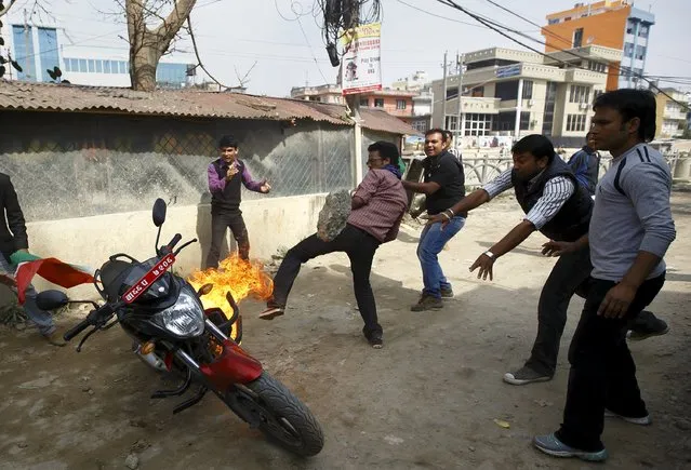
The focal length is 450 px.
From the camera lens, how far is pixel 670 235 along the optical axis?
209 cm

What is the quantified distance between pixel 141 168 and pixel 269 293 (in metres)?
2.29

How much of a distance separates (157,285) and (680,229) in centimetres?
1079

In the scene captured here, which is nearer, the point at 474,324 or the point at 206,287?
the point at 206,287

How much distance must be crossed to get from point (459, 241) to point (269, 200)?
3.80 m

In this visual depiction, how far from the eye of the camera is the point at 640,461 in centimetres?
255

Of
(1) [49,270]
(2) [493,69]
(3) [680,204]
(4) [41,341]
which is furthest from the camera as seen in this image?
(2) [493,69]

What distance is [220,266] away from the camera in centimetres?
617

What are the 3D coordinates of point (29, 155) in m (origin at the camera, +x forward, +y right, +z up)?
(4.93, -3.42, 0.87)

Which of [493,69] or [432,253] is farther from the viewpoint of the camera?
[493,69]

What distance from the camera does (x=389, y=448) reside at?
2742 mm

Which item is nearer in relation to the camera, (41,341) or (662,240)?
(662,240)

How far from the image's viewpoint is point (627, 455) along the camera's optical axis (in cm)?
261

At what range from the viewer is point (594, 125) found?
2.36 m

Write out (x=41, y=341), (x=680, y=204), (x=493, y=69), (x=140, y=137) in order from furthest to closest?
(x=493, y=69) > (x=680, y=204) > (x=140, y=137) > (x=41, y=341)

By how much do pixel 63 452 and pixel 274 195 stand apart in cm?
488

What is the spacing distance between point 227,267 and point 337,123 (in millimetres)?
3300

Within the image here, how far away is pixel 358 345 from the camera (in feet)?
13.9

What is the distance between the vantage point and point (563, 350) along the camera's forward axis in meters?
4.00

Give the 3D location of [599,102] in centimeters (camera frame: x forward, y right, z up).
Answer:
(235, 131, 69)

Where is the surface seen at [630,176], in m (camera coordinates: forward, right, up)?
(2.17, 1.36, 0.28)

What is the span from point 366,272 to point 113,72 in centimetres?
3971

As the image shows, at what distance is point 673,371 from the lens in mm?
3553
